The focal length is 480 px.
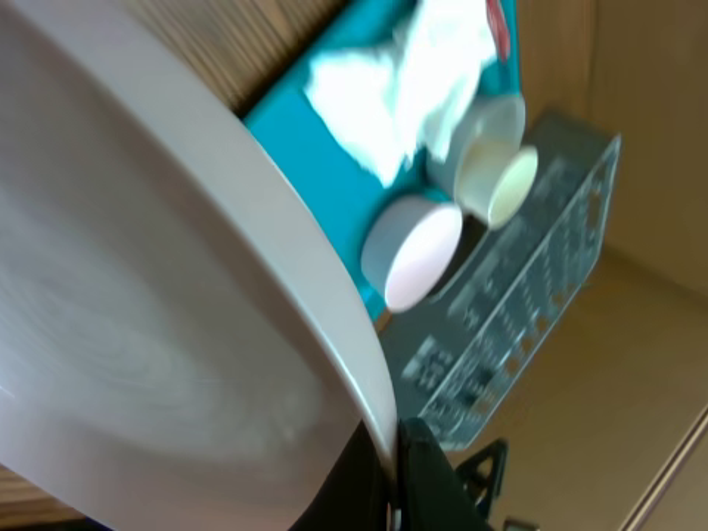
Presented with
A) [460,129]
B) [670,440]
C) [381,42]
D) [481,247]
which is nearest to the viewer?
[381,42]

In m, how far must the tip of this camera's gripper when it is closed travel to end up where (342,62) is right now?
0.278

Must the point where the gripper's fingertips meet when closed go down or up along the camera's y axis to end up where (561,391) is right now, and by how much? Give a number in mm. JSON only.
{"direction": "down", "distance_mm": 273}

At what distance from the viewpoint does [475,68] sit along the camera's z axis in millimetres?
370

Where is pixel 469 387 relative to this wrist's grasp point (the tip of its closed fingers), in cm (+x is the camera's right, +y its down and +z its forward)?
(22.9, 21.3, 86.2)

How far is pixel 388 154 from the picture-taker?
0.391 m

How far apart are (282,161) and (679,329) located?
1125 millimetres

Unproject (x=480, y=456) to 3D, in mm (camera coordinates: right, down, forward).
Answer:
(157, 237, 581)

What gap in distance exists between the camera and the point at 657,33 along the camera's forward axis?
1.791 feet

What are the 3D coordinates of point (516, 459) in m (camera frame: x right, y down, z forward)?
(0.391, 0.465, 1.114)

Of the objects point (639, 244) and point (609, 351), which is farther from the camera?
point (609, 351)

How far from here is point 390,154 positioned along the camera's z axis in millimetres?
392

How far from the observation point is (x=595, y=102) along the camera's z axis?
2.390 ft

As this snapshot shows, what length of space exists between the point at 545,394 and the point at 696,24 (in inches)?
34.20

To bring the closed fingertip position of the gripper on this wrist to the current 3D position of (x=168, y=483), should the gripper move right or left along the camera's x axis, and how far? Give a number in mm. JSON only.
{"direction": "left", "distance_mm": 70}

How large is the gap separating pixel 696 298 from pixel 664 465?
393 millimetres

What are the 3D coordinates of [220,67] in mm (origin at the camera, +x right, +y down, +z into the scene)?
(-73, -109, 270)

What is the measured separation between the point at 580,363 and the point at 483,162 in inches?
35.42

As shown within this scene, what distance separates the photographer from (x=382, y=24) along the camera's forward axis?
332 millimetres

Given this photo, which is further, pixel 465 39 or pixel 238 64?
pixel 465 39

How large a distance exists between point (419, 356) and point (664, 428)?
80.5cm

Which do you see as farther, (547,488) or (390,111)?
(547,488)

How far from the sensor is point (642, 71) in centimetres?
61.1

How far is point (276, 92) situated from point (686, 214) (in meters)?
0.836

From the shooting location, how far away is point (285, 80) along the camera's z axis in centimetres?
29.3

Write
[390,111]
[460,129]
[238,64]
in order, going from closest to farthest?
1. [238,64]
2. [390,111]
3. [460,129]

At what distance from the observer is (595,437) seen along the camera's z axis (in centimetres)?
106.9
